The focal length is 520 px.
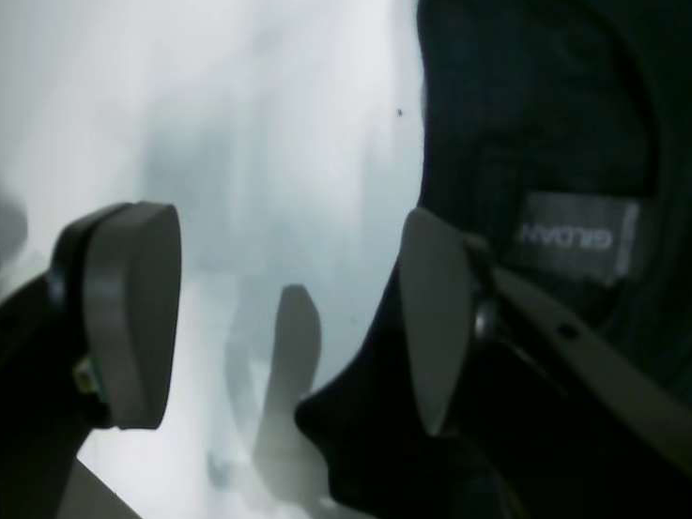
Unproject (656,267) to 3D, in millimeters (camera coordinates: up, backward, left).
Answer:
(-3, -182, -100)

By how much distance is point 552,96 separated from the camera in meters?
0.196

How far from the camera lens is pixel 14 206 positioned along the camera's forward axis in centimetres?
31.2

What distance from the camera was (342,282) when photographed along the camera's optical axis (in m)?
0.223

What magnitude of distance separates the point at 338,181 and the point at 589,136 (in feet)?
0.308

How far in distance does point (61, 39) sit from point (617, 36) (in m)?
0.291

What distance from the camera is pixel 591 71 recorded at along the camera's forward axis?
0.640 feet

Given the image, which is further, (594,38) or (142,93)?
(142,93)

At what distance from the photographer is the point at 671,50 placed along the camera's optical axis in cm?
18.8

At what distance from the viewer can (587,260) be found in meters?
0.188

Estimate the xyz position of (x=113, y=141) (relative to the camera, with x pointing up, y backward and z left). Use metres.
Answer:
(0.067, -0.281, 0.132)

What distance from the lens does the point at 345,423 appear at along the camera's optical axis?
0.680 ft

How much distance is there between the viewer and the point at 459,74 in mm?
203

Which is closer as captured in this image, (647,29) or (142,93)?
(647,29)

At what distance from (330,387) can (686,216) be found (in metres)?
0.138

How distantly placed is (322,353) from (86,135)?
7.58 inches

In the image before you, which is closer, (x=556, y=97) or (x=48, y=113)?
(x=556, y=97)

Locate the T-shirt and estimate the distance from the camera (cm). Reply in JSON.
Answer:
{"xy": [620, 122], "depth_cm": 19.2}
